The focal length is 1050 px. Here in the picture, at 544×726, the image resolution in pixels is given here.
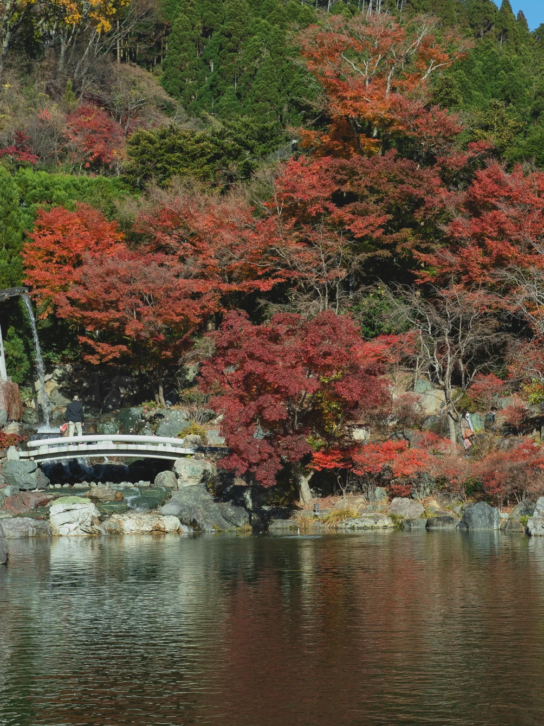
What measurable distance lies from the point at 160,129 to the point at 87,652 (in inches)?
1297

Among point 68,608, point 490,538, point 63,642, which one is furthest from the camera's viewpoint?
point 490,538

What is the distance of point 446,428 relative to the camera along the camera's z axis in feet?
113

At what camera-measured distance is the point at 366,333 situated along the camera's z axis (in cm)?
3879

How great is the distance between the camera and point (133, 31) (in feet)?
200

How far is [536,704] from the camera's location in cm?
1082

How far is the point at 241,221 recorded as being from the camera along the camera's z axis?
3661cm

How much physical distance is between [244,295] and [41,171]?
464 inches

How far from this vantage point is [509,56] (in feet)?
183

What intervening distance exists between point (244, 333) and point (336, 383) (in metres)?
3.09

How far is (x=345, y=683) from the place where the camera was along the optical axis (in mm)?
11868

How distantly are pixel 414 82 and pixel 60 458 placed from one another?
1950 centimetres

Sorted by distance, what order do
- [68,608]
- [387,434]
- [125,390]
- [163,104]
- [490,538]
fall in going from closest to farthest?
[68,608] < [490,538] < [387,434] < [125,390] < [163,104]

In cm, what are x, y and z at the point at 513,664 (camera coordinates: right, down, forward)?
(286, 355, 1255)

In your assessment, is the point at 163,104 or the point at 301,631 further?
the point at 163,104

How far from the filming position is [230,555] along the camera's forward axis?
80.2ft

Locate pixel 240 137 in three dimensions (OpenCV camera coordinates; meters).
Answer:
(-1.28, -9.07, 41.92)

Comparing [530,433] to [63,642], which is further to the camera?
[530,433]

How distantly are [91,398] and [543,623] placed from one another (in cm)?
2721

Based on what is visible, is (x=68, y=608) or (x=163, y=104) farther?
(x=163, y=104)

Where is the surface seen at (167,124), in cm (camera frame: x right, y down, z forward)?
(-451, -1032, 4510)

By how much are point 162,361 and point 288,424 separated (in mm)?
9347

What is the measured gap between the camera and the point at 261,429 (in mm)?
30399
